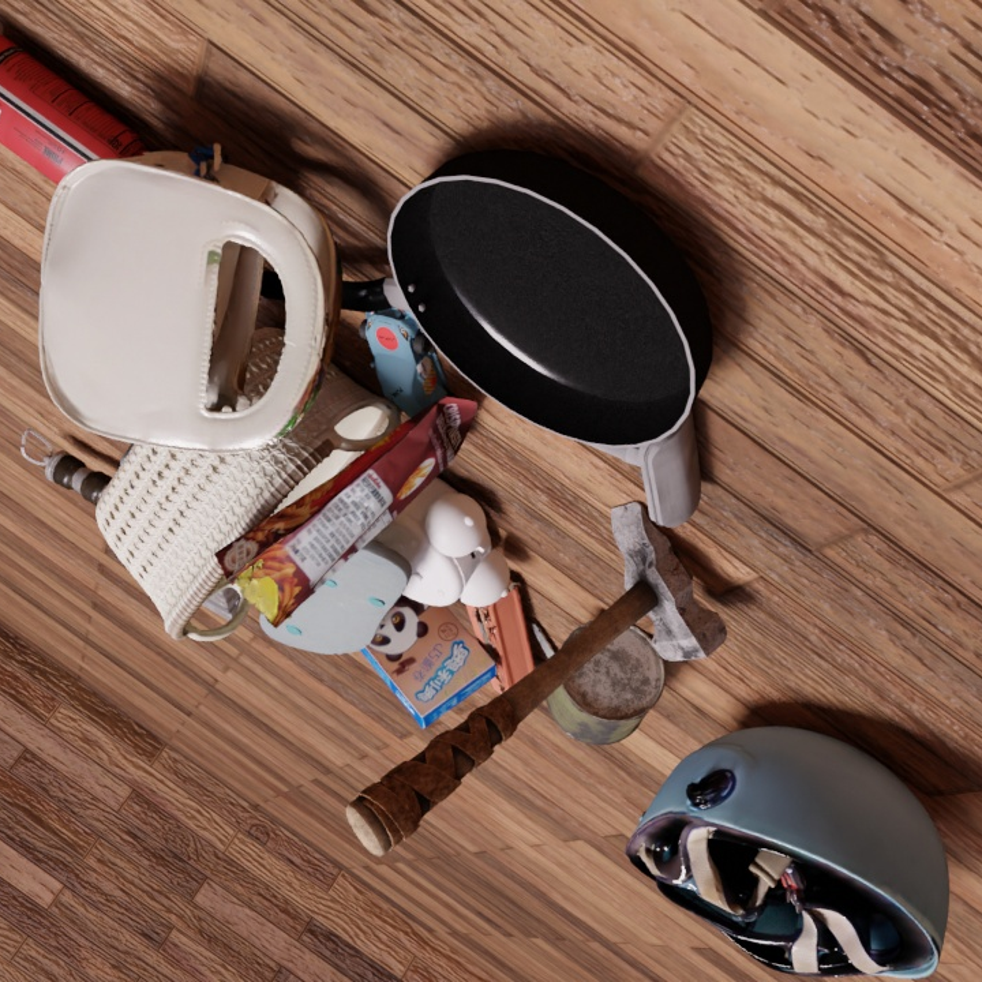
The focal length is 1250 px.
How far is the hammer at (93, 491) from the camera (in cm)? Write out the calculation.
Opposite edges: (20, 439), (234, 630)
Real size across the view ≈ 33.2 cm
Size in the image = √((234 − 20)² + (630 − 439)²) = 287 px
Depth = focal length × real size / size in the image = 1250 × 33.2 / 287 = 144.6 cm
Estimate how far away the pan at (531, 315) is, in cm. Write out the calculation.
Opposite edges: (402, 298), (705, 298)
Real size across the view ≈ 18.8 cm
Size in the image = 705 − 402 = 303 px
Depth = focal length × real size / size in the image = 1250 × 18.8 / 303 = 77.6 cm
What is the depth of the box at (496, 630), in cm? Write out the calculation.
Opposite edges: (513, 582), (500, 691)
Real size across the view ≈ 10.2 cm
Size in the image = √((513 − 500)² + (691 − 582)²) = 110 px
Depth = focal length × real size / size in the image = 1250 × 10.2 / 110 = 115.9 cm
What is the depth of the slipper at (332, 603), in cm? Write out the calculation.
Opposite edges: (278, 642), (404, 560)
Real size across the view ≈ 13.3 cm
Size in the image = √((404 − 278)² + (642 − 560)²) = 150 px
Depth = focal length × real size / size in the image = 1250 × 13.3 / 150 = 110.8 cm
